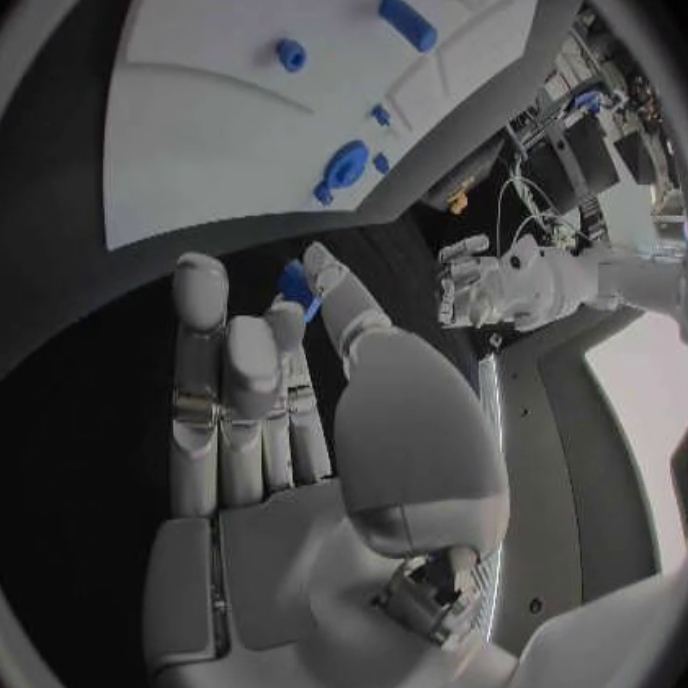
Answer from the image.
depth at pixel (262, 221) - 24.2 centimetres.
pixel (306, 201) z-depth - 26.4 centimetres.
sensor-to-pixel (329, 110) distance - 14.8 centimetres.
range to pixel (409, 147) - 30.1 centimetres.
